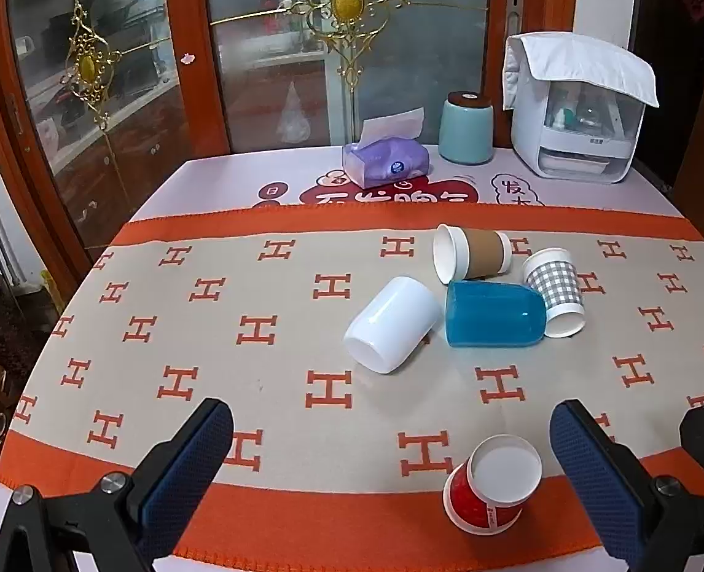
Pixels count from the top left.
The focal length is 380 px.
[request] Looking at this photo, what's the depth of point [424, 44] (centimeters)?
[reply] About 68.3cm.
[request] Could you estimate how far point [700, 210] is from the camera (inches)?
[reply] About 56.3in.
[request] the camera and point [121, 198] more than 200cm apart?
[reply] No.
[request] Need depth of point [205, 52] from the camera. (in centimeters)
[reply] About 67.2cm.
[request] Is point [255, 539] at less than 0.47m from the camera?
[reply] Yes.
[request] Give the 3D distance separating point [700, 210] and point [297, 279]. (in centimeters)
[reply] About 227.6cm.
